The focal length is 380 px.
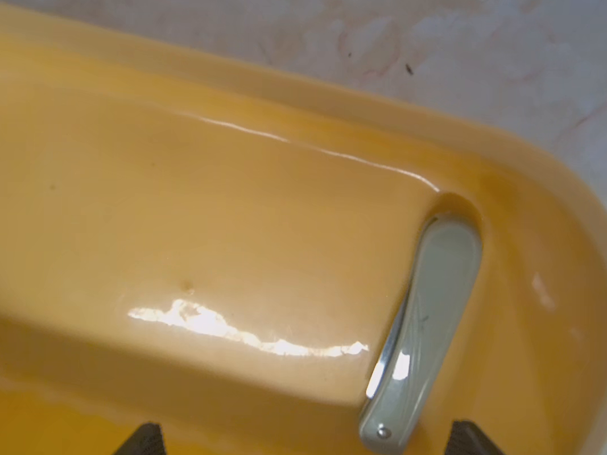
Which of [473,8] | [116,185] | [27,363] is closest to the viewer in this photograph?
[473,8]

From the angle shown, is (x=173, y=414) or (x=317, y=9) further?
(x=173, y=414)

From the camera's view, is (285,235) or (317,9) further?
(285,235)

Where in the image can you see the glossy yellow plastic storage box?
[184,62]

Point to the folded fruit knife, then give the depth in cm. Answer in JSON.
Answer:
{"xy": [426, 324], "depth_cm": 13.9}

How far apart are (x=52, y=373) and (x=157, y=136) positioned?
0.115 metres

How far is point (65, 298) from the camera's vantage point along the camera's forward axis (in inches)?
6.57

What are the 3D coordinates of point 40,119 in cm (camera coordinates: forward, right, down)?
(14.3, -9.9, -3.8)

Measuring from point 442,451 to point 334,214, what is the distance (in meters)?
0.100

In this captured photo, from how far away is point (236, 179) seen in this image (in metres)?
0.143

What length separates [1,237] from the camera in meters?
0.158

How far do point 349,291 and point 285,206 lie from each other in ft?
0.131

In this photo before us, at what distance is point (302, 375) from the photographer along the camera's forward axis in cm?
16.6

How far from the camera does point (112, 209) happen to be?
0.153 meters

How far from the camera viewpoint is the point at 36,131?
0.474 ft

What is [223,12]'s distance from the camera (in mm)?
130

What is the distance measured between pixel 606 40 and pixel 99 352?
22.5 centimetres

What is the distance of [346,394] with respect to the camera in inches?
6.53

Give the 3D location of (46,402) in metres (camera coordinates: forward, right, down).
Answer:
(0.177, -0.115, 0.072)
